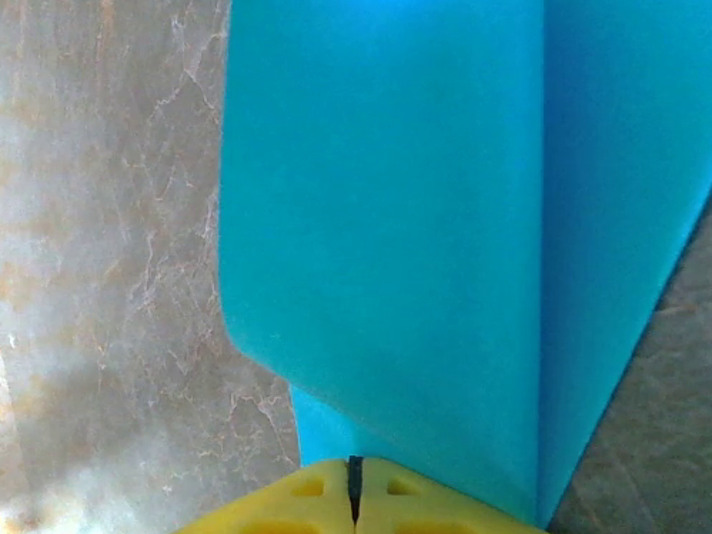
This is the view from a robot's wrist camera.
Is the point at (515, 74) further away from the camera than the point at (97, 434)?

no

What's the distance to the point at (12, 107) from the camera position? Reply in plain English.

31.5 cm, roughly.

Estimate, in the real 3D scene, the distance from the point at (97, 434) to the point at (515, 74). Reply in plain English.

That's roughly 27.8 cm.

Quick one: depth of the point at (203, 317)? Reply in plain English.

Looks like 14.5 cm.

